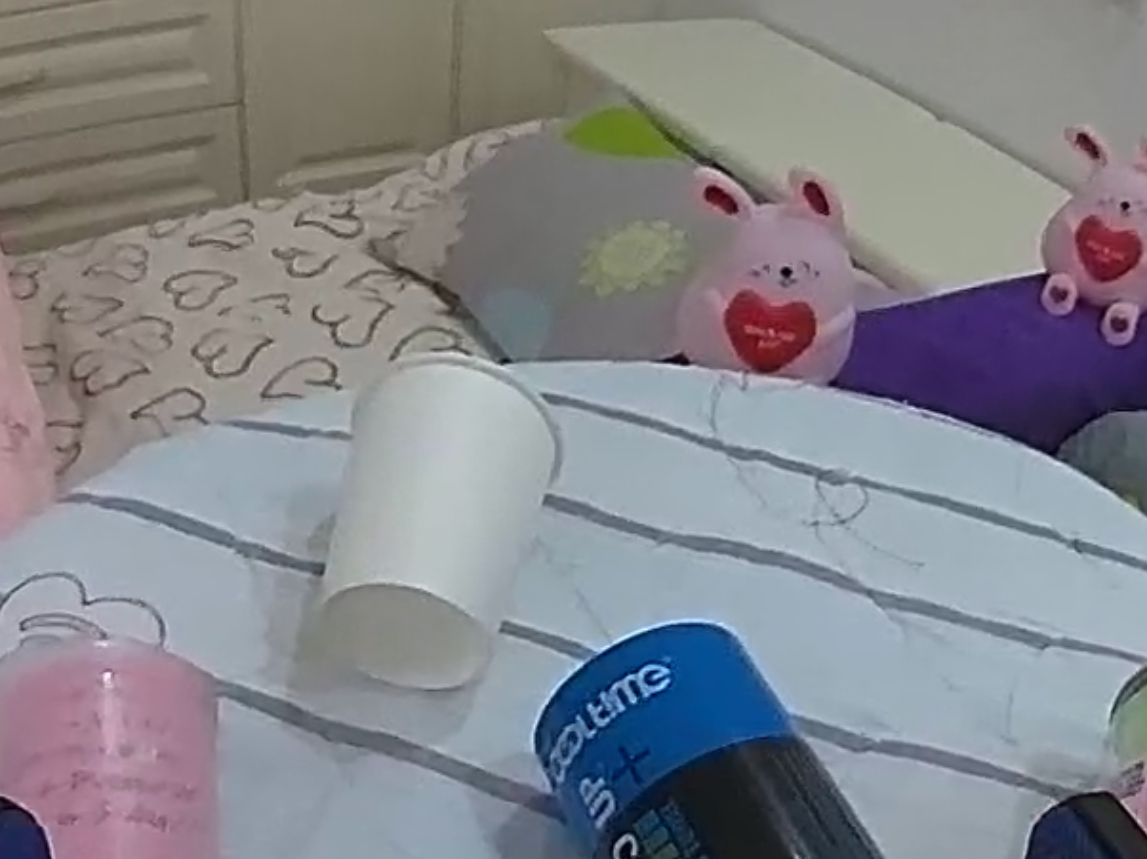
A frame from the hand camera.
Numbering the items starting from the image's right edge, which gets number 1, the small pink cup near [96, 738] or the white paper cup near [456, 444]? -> the white paper cup
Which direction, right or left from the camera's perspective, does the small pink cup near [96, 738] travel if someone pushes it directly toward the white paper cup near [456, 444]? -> right
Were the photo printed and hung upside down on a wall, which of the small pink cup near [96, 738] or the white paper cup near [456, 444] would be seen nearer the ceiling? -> the small pink cup
